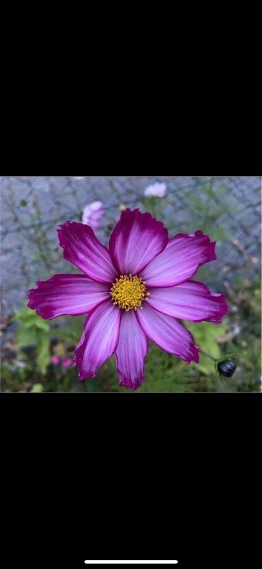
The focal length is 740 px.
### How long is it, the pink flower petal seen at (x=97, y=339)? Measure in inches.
1.2

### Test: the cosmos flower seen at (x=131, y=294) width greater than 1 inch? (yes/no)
Yes

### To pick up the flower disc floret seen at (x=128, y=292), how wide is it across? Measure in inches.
0.5

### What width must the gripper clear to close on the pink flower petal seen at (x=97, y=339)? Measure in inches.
0.5

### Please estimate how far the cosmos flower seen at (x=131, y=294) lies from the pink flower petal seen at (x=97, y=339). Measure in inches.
0.9

